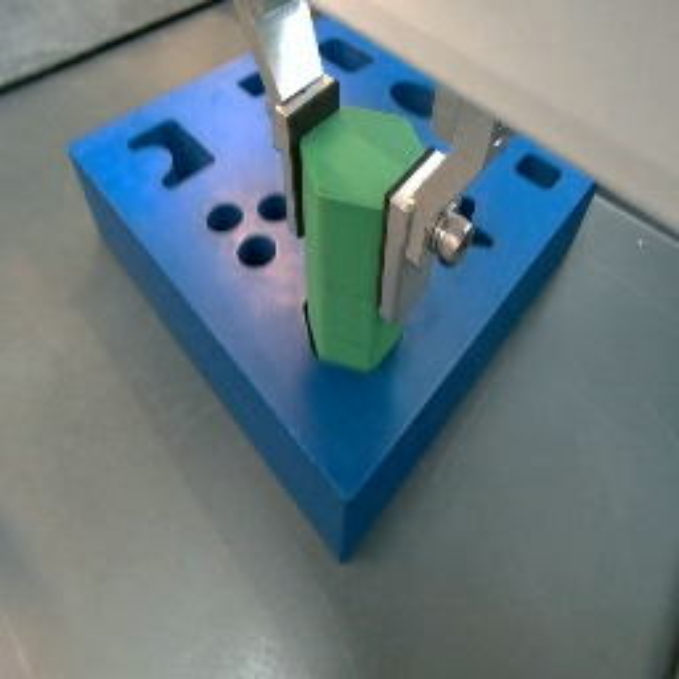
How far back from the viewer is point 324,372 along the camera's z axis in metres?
0.161

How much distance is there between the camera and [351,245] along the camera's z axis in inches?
4.88

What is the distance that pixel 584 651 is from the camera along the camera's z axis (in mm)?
159

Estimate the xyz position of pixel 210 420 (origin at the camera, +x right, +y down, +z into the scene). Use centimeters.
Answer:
(-6.0, 3.0, 20.5)

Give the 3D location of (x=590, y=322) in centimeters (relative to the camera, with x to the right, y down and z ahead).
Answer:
(15.2, -0.8, 24.2)

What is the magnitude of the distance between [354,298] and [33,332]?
0.198m

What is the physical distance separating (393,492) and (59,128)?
341mm

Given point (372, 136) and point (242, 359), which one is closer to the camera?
point (372, 136)

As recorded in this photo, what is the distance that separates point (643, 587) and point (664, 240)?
194 millimetres

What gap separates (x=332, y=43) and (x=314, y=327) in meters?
0.219

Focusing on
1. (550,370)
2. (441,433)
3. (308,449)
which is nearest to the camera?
(308,449)

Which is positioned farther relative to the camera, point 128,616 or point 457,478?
point 457,478

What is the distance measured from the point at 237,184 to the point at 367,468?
0.445 feet

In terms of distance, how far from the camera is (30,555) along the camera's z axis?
6.78 inches

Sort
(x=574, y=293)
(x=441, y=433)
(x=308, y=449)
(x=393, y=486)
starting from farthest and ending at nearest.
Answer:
1. (x=574, y=293)
2. (x=441, y=433)
3. (x=393, y=486)
4. (x=308, y=449)

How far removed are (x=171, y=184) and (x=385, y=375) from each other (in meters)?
0.146

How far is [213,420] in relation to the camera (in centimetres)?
20.5

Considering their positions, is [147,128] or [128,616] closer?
[128,616]

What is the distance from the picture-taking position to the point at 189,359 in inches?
8.76

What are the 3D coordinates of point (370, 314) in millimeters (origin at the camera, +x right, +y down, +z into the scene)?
(13, -6, 139)

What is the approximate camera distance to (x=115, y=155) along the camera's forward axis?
0.741ft

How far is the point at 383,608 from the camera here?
0.165 metres

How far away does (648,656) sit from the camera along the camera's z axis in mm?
159
